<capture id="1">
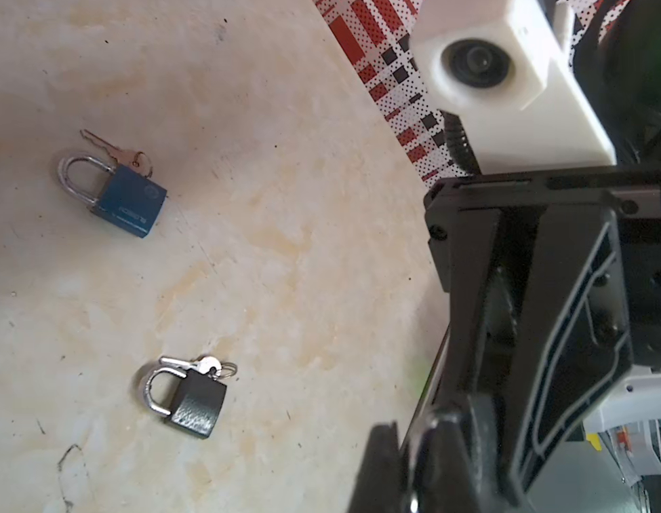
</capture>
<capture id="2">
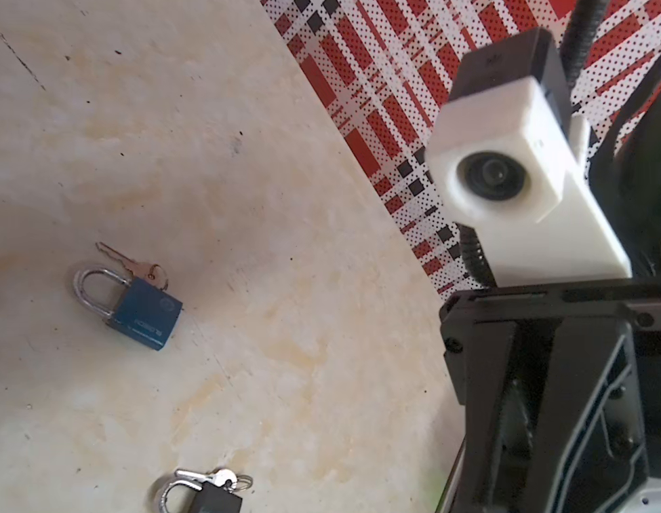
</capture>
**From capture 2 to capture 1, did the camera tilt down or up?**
down

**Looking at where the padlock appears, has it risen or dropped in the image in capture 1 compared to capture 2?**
risen

